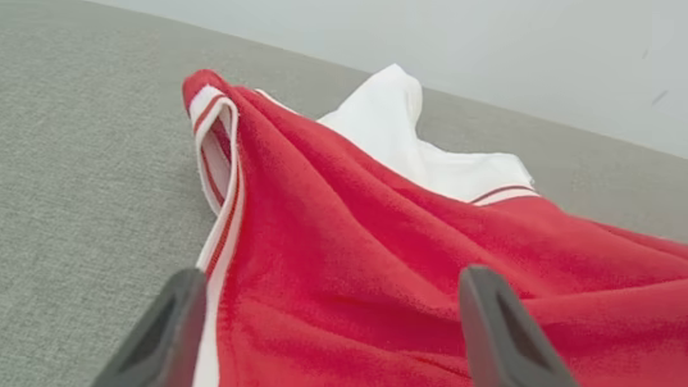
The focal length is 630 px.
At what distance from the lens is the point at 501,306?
0.097 meters

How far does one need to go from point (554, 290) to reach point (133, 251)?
0.164 metres

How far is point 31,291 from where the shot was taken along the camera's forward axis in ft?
0.697

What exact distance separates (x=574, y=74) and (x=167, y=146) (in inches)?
18.45

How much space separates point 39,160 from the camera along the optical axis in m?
0.274

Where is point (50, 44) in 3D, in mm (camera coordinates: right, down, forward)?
(-180, -92, 388)

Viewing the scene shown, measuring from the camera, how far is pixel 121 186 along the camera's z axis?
0.269 meters

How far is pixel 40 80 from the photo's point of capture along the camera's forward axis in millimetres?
340

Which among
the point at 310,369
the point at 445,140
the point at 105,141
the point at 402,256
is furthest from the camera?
the point at 445,140

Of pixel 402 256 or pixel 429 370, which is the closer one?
pixel 429 370

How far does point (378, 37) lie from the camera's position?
2.096ft

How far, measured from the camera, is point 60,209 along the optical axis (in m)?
0.250

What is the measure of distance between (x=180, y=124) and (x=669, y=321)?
0.240 meters

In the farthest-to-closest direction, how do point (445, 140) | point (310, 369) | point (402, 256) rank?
1. point (445, 140)
2. point (402, 256)
3. point (310, 369)

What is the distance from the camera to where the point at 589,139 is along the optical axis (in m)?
0.450

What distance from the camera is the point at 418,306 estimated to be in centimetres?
20.9

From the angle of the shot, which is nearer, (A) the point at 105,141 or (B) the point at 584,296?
(B) the point at 584,296

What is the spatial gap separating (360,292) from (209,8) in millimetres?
500

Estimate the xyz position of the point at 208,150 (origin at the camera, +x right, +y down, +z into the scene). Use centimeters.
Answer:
(-5.3, -1.6, 24.5)

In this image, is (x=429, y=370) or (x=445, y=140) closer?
(x=429, y=370)

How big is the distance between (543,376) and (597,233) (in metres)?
0.186

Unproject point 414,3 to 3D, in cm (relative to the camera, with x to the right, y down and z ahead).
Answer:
(6.8, -18.1, 62.2)

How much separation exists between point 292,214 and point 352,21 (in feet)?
1.462
